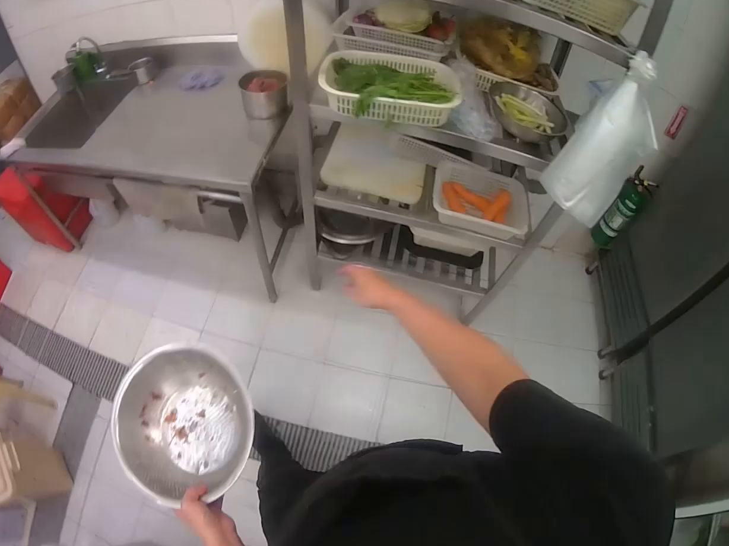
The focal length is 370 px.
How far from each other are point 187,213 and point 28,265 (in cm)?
156.1

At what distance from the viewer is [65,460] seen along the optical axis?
1.156 m

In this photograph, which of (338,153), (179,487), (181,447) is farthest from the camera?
(338,153)

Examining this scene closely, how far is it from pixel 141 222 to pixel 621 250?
2.798 meters

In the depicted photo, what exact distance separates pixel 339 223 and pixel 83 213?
5.148 feet

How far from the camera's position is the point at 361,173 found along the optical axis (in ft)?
3.924

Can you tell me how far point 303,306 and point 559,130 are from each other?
1.390m

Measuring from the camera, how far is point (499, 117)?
2.953ft

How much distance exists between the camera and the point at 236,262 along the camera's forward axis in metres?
1.825

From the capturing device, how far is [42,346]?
1453 mm

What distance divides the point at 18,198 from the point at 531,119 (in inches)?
94.80

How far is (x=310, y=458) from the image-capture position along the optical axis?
4.241ft

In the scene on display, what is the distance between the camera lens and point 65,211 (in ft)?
5.056

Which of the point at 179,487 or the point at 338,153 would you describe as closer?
the point at 179,487

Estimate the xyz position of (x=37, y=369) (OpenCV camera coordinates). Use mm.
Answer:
(-1777, 575, 1366)

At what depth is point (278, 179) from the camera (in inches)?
74.63

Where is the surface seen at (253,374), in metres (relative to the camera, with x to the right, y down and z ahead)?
(-0.542, 0.516, 1.723)

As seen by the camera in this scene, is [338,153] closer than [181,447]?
No

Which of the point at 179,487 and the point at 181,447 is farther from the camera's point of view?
the point at 181,447

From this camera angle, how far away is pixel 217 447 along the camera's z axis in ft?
1.906

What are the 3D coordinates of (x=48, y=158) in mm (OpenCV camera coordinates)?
(-1323, -489, 1065)

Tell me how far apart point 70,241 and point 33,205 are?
1.228 ft

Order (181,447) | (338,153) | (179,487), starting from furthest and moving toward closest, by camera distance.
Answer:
(338,153), (181,447), (179,487)
